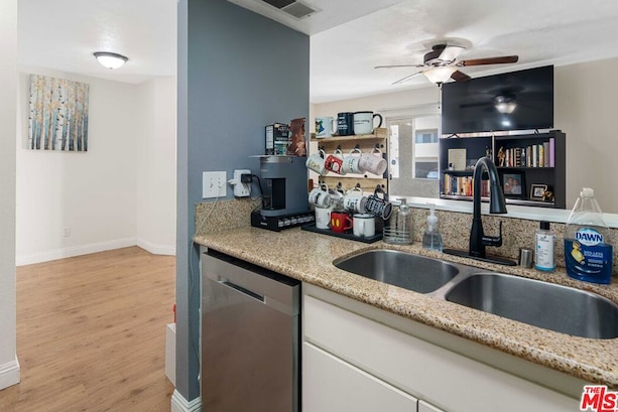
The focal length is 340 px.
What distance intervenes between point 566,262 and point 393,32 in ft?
8.61

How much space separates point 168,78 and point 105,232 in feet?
7.47

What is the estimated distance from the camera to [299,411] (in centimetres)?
114

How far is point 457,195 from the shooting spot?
176 inches

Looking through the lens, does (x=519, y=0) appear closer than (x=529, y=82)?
Yes

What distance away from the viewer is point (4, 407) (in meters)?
1.69

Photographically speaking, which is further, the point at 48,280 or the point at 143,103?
the point at 143,103

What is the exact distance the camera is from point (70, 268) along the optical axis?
387cm

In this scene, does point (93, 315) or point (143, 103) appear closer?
point (93, 315)

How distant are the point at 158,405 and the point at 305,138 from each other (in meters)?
1.63

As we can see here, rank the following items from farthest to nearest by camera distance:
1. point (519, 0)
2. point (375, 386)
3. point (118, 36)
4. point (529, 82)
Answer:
point (529, 82), point (118, 36), point (519, 0), point (375, 386)

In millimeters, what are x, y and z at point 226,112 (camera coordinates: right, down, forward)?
(-411, -465, 1682)

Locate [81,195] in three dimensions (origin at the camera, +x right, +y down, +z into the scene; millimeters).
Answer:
(-2991, -133, 4437)

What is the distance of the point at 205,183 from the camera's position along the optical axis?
63.2 inches

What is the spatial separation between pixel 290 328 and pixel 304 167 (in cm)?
97

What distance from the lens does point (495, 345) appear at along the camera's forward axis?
68cm

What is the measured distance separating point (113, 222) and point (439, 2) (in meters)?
4.66

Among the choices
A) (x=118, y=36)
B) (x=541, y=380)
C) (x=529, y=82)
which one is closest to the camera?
(x=541, y=380)

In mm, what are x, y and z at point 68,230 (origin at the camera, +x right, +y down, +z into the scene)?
(-3080, 308, 4321)

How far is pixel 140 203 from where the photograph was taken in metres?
4.91

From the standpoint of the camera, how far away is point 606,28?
294 centimetres

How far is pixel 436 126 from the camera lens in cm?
516

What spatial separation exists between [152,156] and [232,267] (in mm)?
3834
